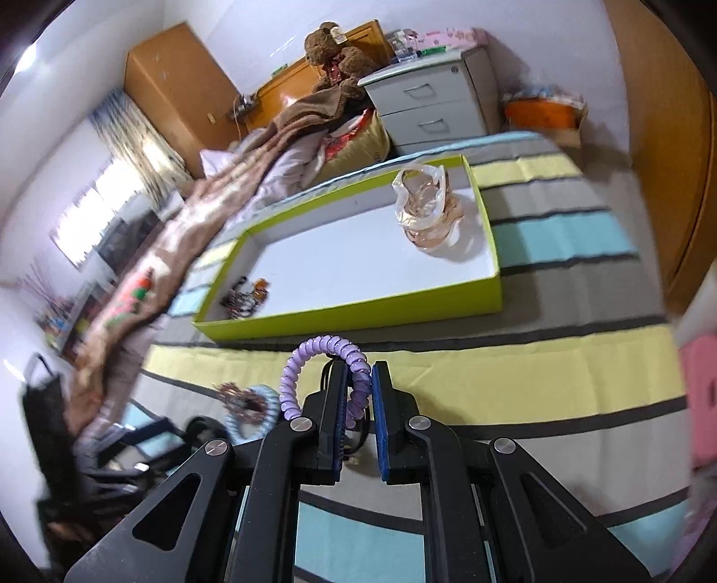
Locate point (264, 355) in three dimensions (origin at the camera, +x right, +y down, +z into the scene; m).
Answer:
(-0.077, 0.045, 0.219)

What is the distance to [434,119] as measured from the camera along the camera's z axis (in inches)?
30.33

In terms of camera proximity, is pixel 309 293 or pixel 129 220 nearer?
pixel 309 293

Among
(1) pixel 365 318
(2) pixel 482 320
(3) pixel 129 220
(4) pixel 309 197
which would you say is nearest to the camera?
(2) pixel 482 320

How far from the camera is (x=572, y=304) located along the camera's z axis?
0.125 meters

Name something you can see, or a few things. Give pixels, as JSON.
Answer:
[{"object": "purple coil hair tie", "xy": [323, 368]}]

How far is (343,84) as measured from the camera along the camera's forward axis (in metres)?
0.827

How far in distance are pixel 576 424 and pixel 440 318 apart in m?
0.102

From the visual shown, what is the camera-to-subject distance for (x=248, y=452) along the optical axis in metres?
0.069

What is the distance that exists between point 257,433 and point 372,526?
0.098 meters

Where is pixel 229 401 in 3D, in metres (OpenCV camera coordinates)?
(-0.097, 0.077, 0.186)

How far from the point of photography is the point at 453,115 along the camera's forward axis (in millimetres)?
720

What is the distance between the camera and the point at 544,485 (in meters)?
0.045

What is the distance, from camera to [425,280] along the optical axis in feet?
0.617

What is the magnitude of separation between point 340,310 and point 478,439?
10.8 cm

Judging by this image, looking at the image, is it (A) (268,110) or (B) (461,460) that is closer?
(B) (461,460)

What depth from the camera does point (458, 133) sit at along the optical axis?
0.770 meters

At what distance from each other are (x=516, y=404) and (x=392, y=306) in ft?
0.288
